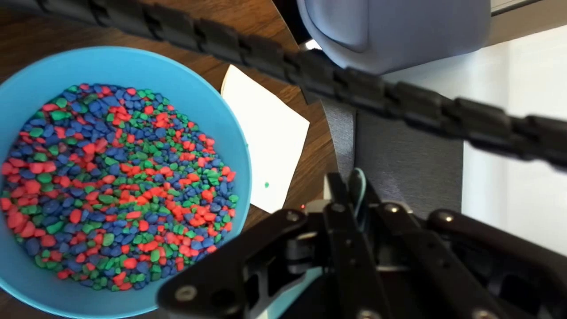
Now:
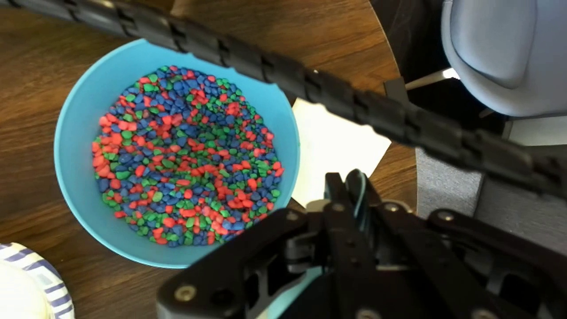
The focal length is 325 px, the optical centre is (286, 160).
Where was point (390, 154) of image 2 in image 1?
[311, 133]
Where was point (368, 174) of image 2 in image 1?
[298, 156]
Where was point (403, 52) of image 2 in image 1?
hidden
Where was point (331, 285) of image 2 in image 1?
on the gripper
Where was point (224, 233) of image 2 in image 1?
[194, 254]
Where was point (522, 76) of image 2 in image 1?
[366, 41]
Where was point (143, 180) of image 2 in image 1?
[84, 225]
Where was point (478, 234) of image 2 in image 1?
on the gripper
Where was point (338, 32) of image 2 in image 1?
[243, 22]
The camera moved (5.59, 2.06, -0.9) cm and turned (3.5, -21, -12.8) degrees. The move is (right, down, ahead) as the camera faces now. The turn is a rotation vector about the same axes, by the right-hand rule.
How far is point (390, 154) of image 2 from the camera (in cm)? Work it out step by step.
Same point in image 1: (311, 133)
Lens distortion: small
With the camera's turn undone = (311, 133) rotated by (-3.5, 21, 12.8) degrees = (443, 172)
Shift in x = 443 − 390 = 53 px
Pixels from centre = 443 − 286 = 157 px
Depth = (focal length × move right − pixels from centre × move ahead) / shift = (325 × 5.59 − 157 × (-0.9)) / 53 = (1816.75 − (-141.3)) / 53 = 1958.05 / 53 = 36.9 cm
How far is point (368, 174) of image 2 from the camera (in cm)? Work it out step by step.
Same point in image 1: (298, 156)
Lens distortion: small
With the camera's turn undone = (298, 156) rotated by (-3.5, 21, 12.8) degrees = (422, 194)
Shift in x = 422 − 368 = 54 px
Pixels from centre = 422 − 286 = 136 px
Depth = (focal length × move right − pixels from centre × move ahead) / shift = (325 × 5.59 − 136 × (-0.9)) / 54 = (1816.75 − (-122.4)) / 54 = 1939.15 / 54 = 35.9 cm
